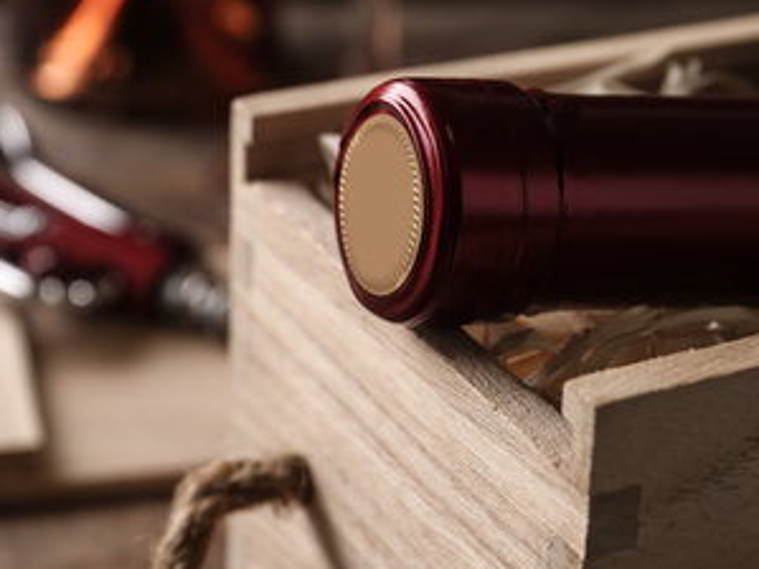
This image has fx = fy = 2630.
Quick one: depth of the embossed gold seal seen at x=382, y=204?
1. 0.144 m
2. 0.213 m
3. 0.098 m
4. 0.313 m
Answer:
4
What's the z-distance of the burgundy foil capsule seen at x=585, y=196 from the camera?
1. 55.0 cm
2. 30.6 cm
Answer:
2
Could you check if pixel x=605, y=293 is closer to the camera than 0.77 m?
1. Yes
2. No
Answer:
1
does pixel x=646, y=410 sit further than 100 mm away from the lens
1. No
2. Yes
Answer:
2
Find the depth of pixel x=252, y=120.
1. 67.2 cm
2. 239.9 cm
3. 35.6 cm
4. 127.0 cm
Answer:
3
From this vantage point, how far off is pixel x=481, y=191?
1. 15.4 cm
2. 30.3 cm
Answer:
2
